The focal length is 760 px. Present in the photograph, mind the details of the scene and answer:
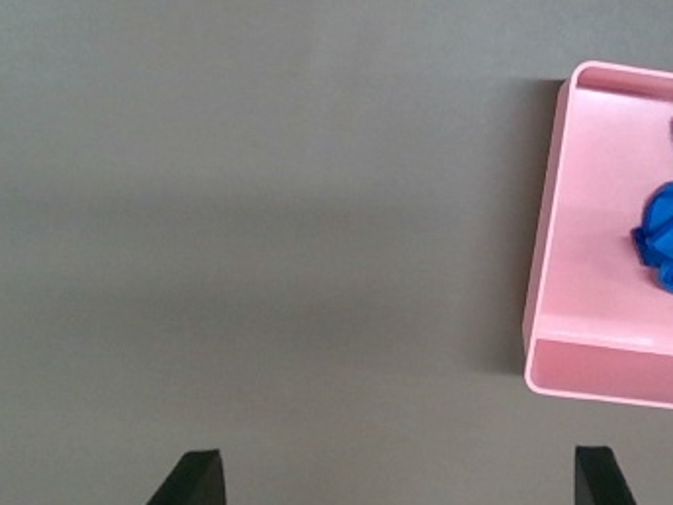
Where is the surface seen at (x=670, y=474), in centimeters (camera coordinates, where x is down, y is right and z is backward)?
(20.0, 29.8, -65.5)

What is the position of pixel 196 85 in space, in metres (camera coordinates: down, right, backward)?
(-0.138, -0.113, -0.635)

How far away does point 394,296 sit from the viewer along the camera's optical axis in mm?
652

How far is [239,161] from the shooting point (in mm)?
644

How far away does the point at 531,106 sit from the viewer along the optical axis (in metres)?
0.60

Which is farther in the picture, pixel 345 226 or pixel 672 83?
pixel 345 226

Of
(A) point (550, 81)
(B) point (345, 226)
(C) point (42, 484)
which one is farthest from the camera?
(C) point (42, 484)

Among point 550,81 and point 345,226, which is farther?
point 345,226

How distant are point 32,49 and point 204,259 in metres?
0.22

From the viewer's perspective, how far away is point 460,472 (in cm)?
67.9

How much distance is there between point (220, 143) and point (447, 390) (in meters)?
0.29

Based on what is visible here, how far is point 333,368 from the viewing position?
67.3 cm

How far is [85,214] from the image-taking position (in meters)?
0.67

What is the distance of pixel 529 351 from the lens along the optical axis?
1.826 feet

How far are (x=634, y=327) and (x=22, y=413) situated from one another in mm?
540

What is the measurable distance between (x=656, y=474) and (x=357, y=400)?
276mm

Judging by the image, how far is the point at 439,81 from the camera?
608 millimetres

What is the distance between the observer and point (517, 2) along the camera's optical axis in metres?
0.59

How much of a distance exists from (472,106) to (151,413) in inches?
15.22

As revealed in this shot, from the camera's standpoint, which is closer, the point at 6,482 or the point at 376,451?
the point at 376,451

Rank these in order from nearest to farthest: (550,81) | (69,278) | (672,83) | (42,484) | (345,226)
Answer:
(672,83) → (550,81) → (345,226) → (69,278) → (42,484)

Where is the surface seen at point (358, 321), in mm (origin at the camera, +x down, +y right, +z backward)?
(59, 21, -661)

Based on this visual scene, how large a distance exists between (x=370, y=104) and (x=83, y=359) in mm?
334
